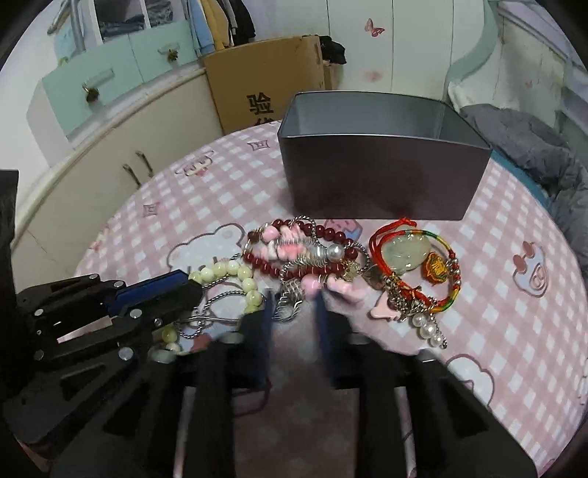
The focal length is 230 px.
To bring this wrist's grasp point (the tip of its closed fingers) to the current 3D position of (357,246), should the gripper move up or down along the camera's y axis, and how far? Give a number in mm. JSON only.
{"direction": "up", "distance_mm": 32}

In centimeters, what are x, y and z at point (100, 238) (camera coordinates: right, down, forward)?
(-22.6, -0.1, 19.3)

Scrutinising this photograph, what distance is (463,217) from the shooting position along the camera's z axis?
0.147 metres

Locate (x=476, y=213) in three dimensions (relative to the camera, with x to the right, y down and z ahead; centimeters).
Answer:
(15.7, -2.3, 14.8)

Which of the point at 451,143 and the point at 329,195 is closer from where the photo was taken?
the point at 451,143

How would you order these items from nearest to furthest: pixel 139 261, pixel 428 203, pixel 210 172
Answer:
pixel 428 203 → pixel 139 261 → pixel 210 172

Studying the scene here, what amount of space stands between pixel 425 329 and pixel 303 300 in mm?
72

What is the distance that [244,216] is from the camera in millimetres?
178

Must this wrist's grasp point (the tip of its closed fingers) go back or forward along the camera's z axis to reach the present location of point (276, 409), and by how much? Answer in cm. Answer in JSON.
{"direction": "back", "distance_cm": 3.8}

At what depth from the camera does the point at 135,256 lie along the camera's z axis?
0.168m

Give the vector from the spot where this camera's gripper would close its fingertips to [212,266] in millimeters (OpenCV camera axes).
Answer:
(-58, -18, 22)

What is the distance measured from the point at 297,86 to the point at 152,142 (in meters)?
0.556

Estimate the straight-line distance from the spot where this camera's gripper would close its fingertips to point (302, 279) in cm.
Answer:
1.4

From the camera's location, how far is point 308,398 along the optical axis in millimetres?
94

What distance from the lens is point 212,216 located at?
183 millimetres

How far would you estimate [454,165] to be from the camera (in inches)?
4.36

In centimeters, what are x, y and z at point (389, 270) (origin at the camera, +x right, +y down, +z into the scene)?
(5.1, 1.6, 11.2)

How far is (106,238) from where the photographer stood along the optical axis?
19.1 cm

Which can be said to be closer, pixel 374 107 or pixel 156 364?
pixel 156 364

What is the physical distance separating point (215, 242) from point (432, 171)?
16.0 centimetres

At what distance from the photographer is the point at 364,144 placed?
0.113 metres

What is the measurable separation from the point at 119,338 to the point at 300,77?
34.70 inches

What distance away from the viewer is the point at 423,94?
3.501 feet

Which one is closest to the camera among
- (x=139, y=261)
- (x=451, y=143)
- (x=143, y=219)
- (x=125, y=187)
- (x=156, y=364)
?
(x=156, y=364)

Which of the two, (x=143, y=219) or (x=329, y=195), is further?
(x=143, y=219)

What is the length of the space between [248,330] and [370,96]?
0.652 ft

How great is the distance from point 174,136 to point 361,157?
80.1cm
